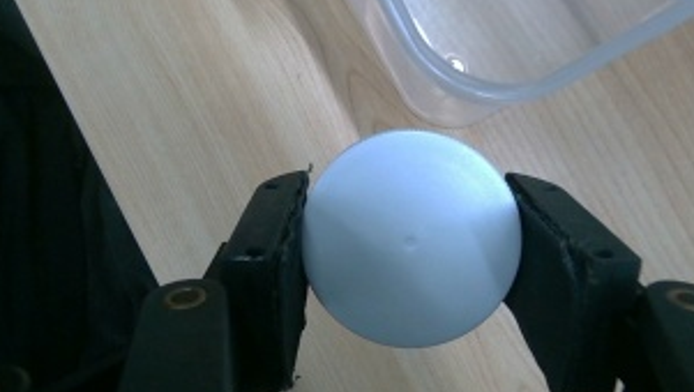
What's the straight distance from the ball at [409, 236] over to the point at [40, 344], in centimetres?
=> 32.2 centimetres or so.
Which one is closer up, the point at [40, 344] or the point at [434, 367]?
=> The point at [434, 367] sits closer.
Taking the ball at [409, 236] as the closer one, how much farther is the point at [190, 146], in centimetres?
=> 16.7 centimetres more distance.
Can you tell me which is farther away, the point at [139, 40] or the point at [284, 245]?
=> The point at [139, 40] sits farther back.
Verify: the point at [386, 383] has smaller depth from the camera than the point at [70, 353].
=> Yep
